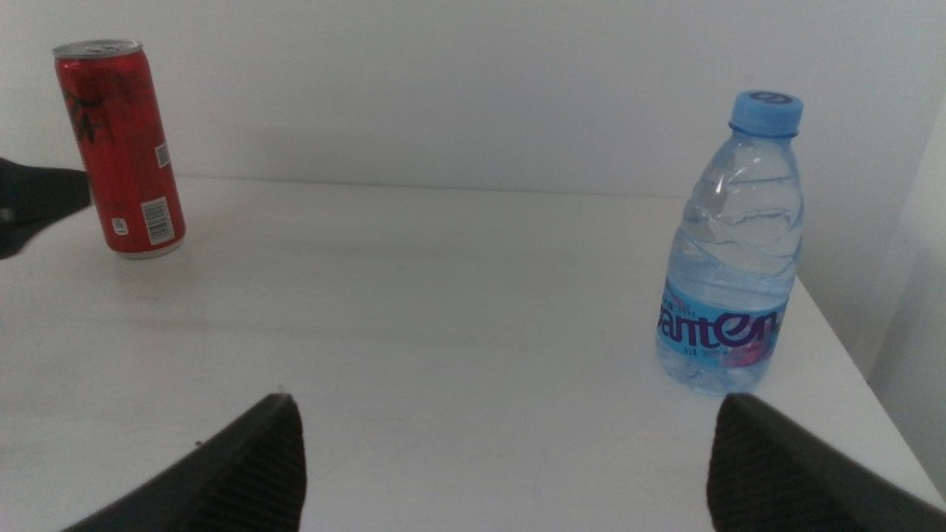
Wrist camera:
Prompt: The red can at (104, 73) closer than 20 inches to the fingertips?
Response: Yes

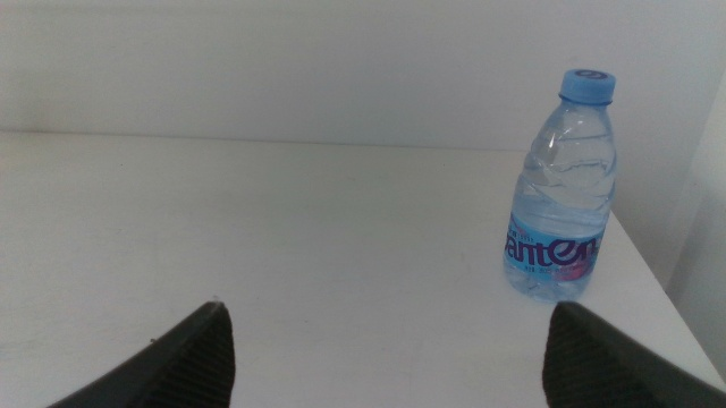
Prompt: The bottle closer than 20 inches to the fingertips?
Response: Yes

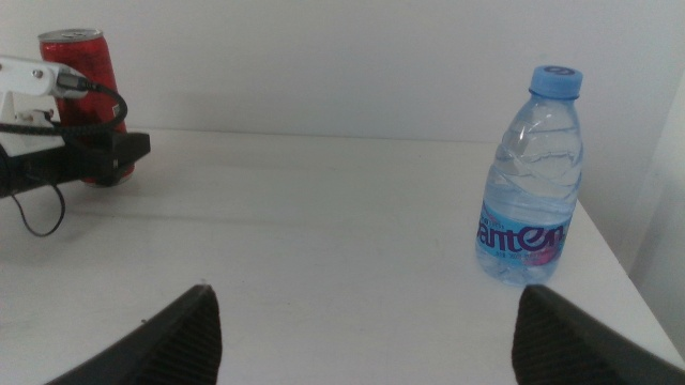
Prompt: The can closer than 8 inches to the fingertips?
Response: No

